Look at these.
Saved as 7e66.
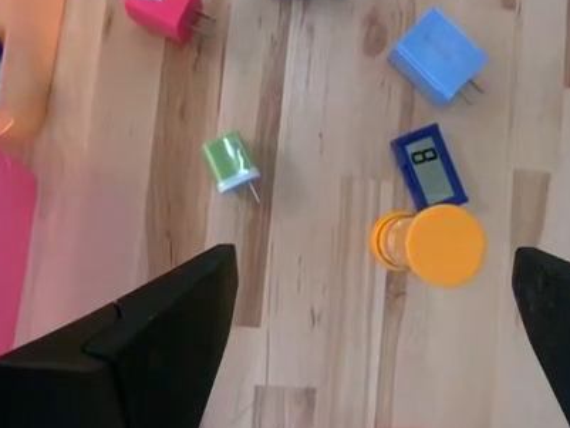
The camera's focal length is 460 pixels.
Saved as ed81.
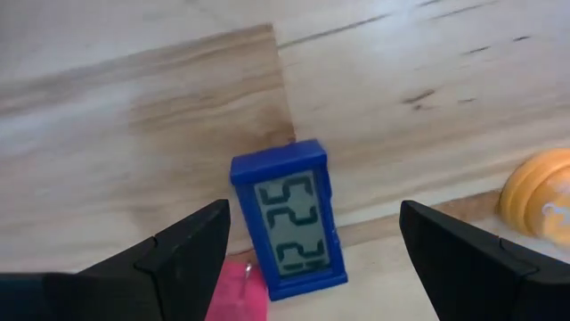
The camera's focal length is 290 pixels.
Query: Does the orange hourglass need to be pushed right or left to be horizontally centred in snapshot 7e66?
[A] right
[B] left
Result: B
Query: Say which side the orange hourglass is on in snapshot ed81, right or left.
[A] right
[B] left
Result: A
